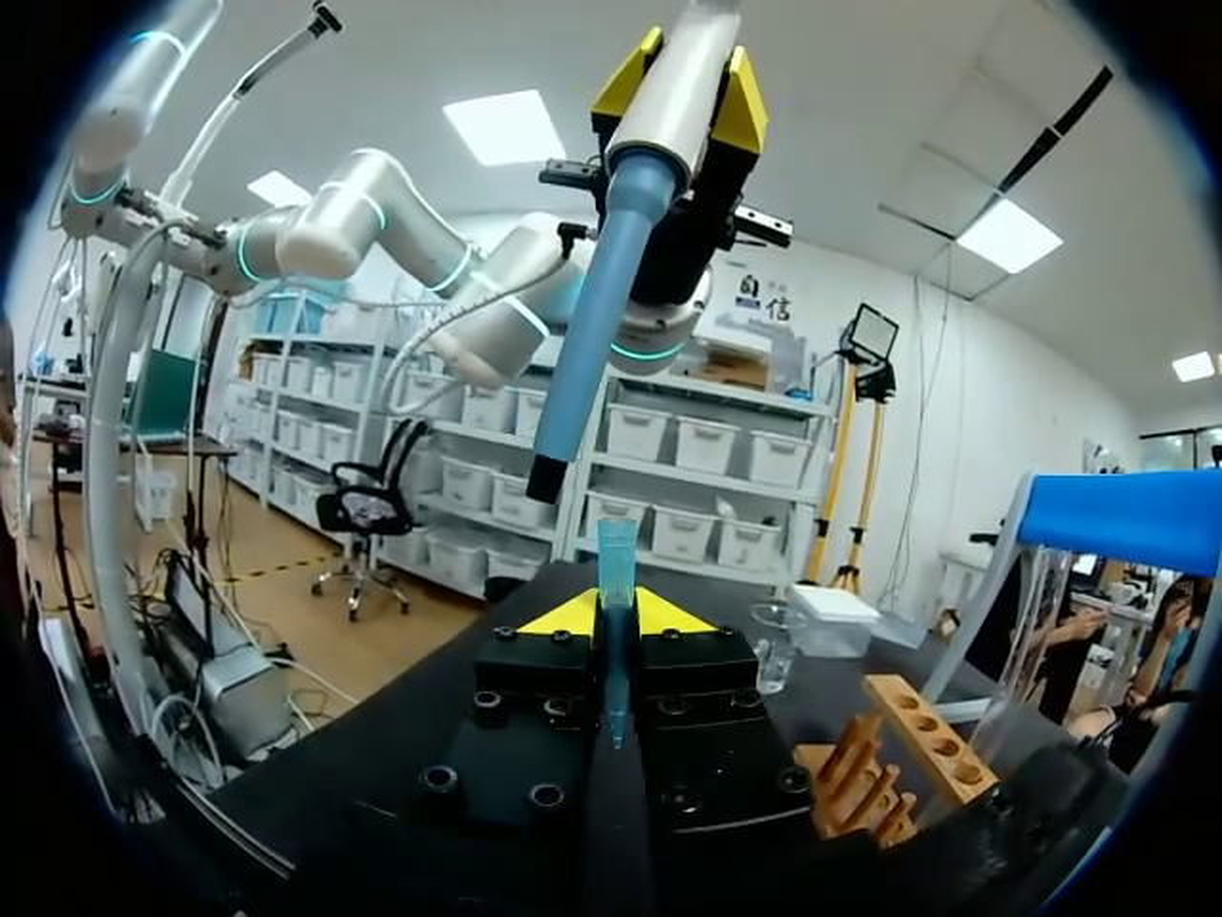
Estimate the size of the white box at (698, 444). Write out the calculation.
Actual size ≈ 24.9 cm
Opposite edges: (678, 440), (730, 451)
Size in the image = √((730 - 678)² + (451 - 440)²) = 53 px
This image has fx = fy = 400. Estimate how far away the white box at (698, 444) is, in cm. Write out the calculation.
Distance from the camera = focal length × actual size / size in the image = 400 × 24.9 / 53 = 187.9 cm
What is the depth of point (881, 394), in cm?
174.5
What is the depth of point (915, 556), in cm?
205.0
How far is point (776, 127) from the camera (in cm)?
139.3
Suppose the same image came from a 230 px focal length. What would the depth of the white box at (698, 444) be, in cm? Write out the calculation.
Distance from the camera = focal length × actual size / size in the image = 230 × 24.9 / 53 = 108.1 cm
